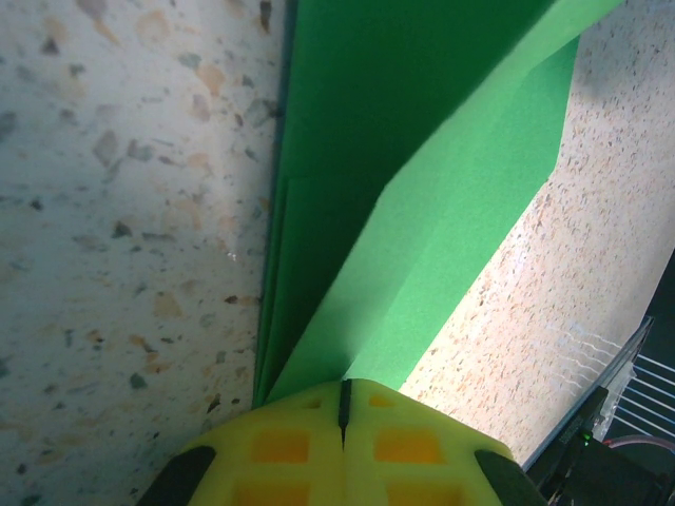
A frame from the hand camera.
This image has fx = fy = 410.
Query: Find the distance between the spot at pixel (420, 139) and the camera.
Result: In this image, the depth of the spot at pixel (420, 139) is roughly 5.8 cm.
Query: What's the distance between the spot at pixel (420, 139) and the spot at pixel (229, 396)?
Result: A string stretched from the spot at pixel (420, 139) to the spot at pixel (229, 396) would measure 5.3 cm.
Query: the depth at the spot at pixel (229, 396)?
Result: Judging by eye, the spot at pixel (229, 396) is 7.2 cm from the camera.
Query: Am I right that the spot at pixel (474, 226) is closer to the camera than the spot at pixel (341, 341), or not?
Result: nope
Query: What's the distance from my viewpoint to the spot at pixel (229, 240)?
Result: From the viewpoint of this photo, the spot at pixel (229, 240) is 6.1 cm away.
